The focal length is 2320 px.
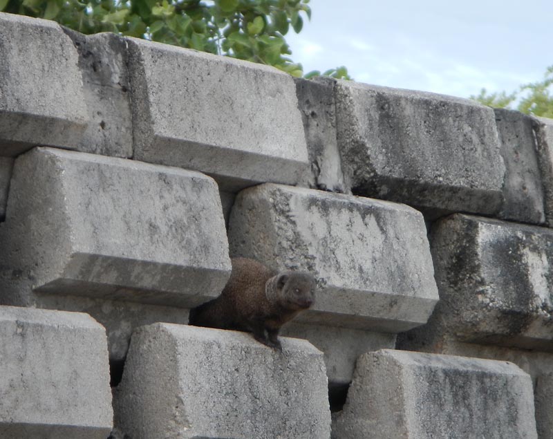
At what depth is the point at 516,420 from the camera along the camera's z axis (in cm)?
992

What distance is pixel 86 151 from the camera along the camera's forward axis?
27.6 ft

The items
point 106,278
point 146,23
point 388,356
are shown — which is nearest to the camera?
point 106,278

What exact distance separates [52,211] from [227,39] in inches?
224

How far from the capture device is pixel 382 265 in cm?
951

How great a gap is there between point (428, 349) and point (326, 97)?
4.23 ft

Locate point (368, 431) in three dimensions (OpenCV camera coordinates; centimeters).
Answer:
(37, 86, 940)

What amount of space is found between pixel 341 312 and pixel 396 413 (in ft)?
1.53

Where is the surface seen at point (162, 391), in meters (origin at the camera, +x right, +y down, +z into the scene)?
(-0.39, 0.59, 7.89)

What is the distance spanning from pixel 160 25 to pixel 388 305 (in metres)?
3.94

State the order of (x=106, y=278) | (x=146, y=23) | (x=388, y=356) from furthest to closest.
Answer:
(x=146, y=23)
(x=388, y=356)
(x=106, y=278)

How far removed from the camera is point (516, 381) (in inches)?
398

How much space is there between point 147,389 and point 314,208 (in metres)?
1.55

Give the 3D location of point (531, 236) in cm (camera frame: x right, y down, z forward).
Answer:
(118, 8, 1070)

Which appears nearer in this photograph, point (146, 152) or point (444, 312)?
point (146, 152)

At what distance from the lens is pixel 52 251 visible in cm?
779

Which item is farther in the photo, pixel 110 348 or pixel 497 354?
pixel 497 354

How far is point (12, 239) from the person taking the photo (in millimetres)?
8180

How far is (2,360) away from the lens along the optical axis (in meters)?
7.13

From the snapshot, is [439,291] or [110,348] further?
[439,291]

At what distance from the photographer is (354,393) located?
9.59m

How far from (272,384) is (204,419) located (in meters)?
0.60

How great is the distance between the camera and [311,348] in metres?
8.92
